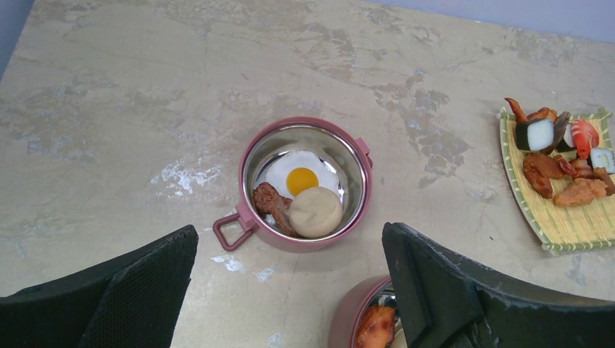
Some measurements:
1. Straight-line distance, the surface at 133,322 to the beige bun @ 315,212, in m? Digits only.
0.243
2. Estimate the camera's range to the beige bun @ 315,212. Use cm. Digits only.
32.6
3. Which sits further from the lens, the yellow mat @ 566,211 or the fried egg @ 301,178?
yellow mat
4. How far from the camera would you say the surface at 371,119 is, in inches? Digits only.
17.8
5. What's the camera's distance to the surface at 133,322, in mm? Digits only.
89
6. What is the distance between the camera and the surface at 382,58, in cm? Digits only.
49.8
